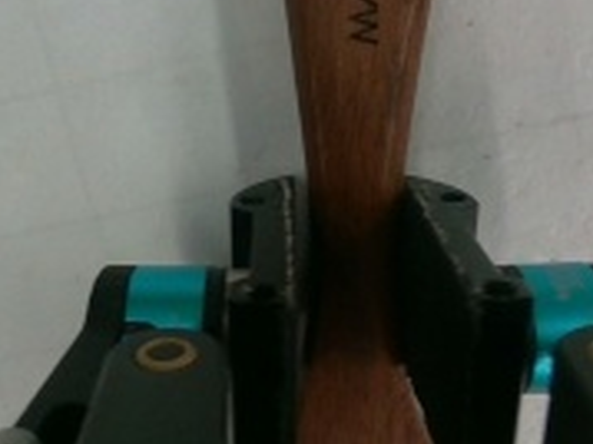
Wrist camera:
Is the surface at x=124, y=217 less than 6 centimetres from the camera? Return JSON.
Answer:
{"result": false}
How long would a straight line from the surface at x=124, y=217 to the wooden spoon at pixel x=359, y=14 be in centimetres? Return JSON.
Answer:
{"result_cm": 4.8}
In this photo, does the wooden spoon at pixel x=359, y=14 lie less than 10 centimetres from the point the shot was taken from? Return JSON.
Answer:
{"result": true}
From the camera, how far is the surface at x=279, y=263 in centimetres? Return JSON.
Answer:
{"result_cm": 7.4}
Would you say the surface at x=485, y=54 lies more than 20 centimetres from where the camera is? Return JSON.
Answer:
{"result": false}
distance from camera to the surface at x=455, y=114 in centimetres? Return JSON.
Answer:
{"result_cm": 10.4}
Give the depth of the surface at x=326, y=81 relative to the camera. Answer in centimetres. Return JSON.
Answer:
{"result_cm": 8.3}
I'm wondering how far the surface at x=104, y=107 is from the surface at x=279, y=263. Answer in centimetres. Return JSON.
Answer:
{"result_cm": 4.4}
